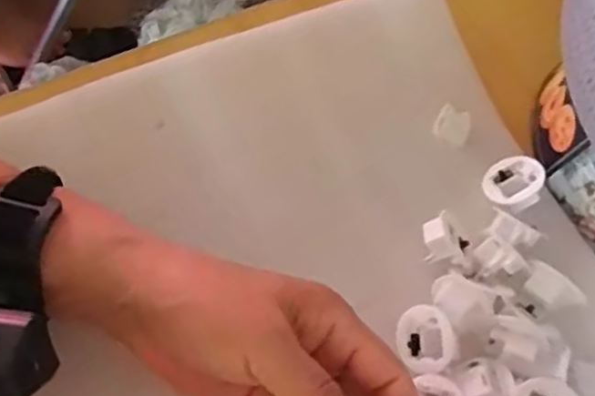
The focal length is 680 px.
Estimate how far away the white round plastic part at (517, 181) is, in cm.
38.7
